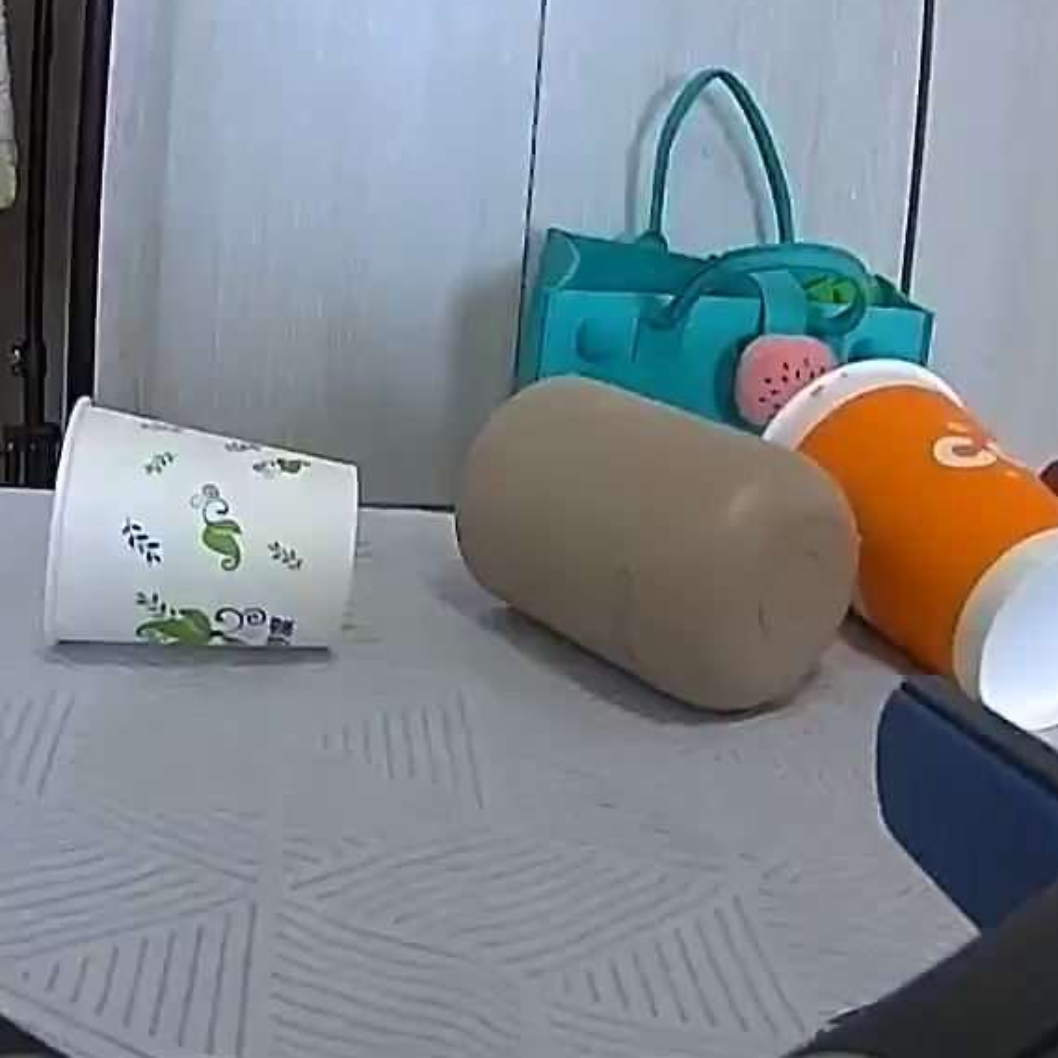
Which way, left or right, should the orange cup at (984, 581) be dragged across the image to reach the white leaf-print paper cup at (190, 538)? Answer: left
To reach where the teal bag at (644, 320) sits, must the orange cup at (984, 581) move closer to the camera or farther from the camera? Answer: farther
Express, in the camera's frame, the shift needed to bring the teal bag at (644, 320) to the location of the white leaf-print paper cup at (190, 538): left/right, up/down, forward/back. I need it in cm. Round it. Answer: 21 cm to the left / 7 cm down / 58 cm back
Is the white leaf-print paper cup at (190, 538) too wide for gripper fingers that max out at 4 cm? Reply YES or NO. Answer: YES
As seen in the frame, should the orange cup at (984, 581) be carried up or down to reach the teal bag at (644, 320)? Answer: up
